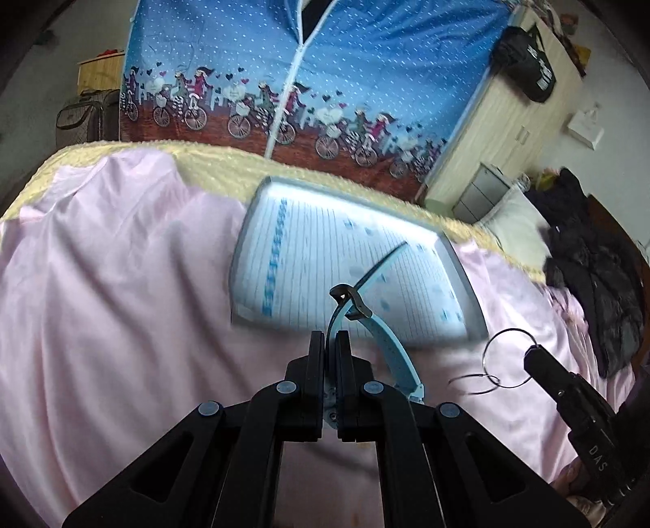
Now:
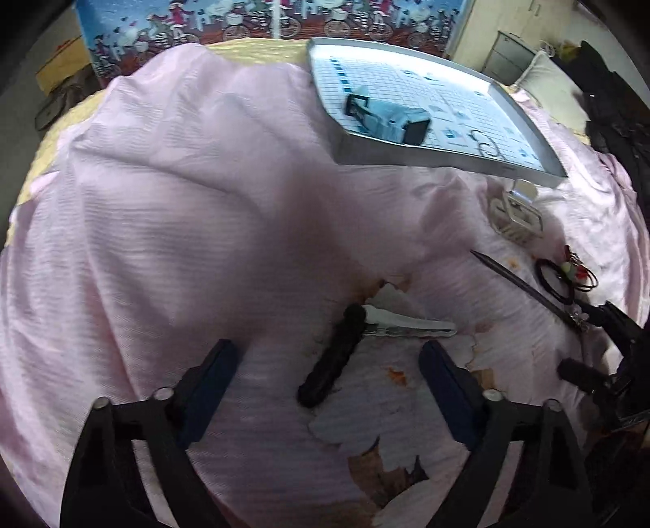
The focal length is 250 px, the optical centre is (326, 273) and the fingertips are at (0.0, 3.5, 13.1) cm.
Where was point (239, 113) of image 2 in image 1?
[171, 254]
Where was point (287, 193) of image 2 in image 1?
[178, 350]
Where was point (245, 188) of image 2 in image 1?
[151, 333]
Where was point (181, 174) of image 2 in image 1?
[113, 300]
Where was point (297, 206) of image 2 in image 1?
[182, 364]
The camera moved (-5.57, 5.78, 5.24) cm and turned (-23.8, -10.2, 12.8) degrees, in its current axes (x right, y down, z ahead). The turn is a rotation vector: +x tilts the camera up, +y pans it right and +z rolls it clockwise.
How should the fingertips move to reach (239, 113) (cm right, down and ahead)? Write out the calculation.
Match in image 1: (171, 254)
Lens distortion: too large to triangulate
Estimated depth ≈ 17.8 cm
Right of the camera ≈ -7.7 cm
Down from the camera ≈ -14.2 cm
Offset = (right, down, depth) − fingertips = (-7.7, -14.2, 17.8) − (0.0, 3.5, 13.1) = (-7.7, -17.7, 4.7) cm
Is that point where the fingertips would close? no
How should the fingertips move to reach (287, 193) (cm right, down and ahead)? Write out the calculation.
Match in image 1: (178, 350)
Lens distortion: too large to triangulate
Estimated depth ≈ 15.4 cm
Right of the camera ≈ -2.5 cm
Down from the camera ≈ -5.2 cm
Offset = (right, down, depth) − fingertips = (-2.5, -5.2, 15.4) − (0.0, 3.5, 13.1) = (-2.5, -8.7, 2.3) cm
Is that point where the fingertips would close? no
